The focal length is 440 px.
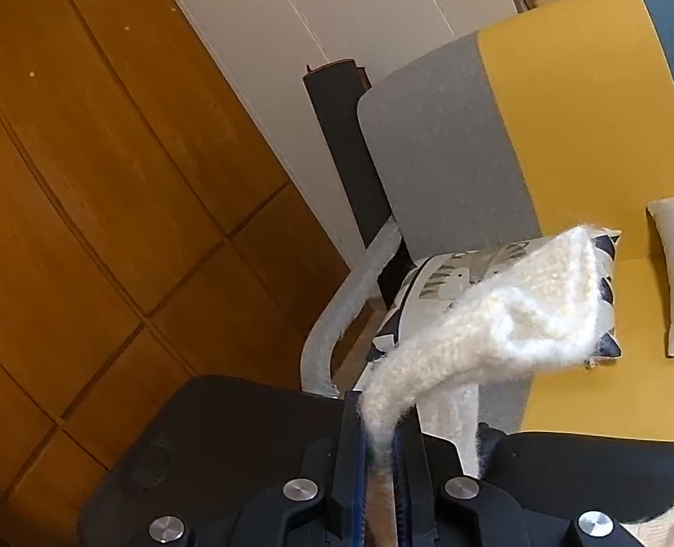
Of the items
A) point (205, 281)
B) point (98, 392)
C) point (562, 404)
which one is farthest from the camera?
point (205, 281)

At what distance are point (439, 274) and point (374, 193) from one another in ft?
1.137

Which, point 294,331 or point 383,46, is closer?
point 383,46

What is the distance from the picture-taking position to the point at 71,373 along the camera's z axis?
94.1 cm

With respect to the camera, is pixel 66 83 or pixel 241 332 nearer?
pixel 66 83

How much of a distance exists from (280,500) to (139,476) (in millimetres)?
945

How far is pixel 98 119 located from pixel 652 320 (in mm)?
1441

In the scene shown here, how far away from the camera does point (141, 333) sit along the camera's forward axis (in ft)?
3.636

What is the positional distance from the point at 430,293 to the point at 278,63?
915 millimetres

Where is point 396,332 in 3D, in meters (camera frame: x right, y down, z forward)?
(0.123, 0.121, 0.888)

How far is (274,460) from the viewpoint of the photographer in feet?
2.108

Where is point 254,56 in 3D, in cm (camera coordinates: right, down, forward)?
(-28.5, -72.5, 131.4)

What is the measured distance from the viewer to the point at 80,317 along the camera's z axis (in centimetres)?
98.6

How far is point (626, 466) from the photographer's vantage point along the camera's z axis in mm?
321

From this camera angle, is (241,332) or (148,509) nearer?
(148,509)

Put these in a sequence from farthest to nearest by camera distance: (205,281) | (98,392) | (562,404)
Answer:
(205,281)
(98,392)
(562,404)

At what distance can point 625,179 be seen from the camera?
0.711 metres

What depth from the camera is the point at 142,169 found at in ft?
3.843

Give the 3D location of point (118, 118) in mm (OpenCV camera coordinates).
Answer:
(-657, -464, 1123)

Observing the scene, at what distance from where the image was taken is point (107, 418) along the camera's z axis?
3.232 ft

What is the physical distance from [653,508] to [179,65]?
1.599 meters

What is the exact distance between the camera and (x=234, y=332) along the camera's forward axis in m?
1.329

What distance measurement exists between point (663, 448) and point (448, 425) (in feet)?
1.196
